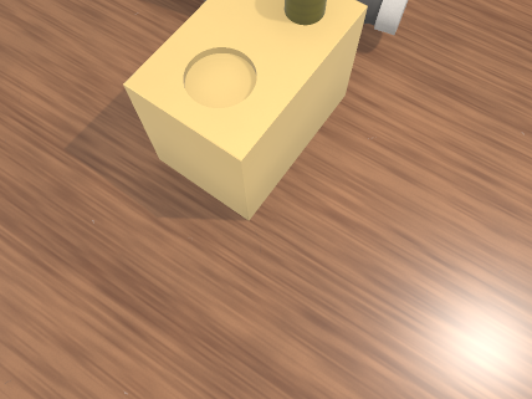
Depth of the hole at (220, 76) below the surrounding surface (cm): 0.4
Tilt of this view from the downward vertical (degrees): 21
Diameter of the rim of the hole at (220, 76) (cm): 3.4
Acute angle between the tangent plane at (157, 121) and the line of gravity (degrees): 0
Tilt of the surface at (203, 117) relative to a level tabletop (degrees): 0
